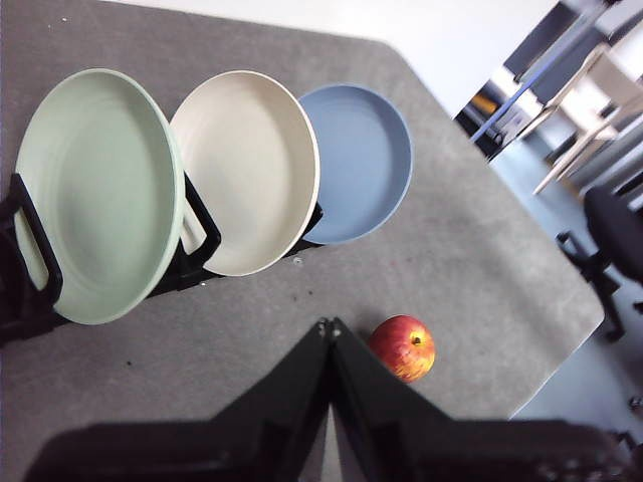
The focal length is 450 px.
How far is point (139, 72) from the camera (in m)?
0.618
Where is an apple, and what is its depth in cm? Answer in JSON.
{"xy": [403, 347], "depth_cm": 49.2}
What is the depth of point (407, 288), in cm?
63.8
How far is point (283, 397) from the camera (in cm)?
8.6
